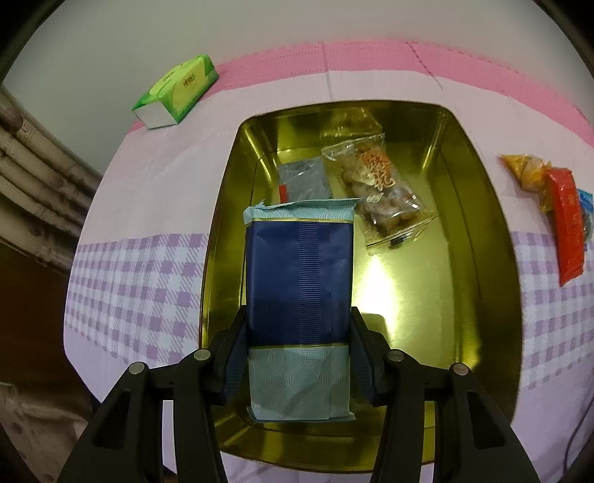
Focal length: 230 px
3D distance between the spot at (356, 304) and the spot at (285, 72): 342mm
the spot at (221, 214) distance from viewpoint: 142mm
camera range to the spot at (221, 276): 138mm
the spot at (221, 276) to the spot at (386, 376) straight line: 109mm
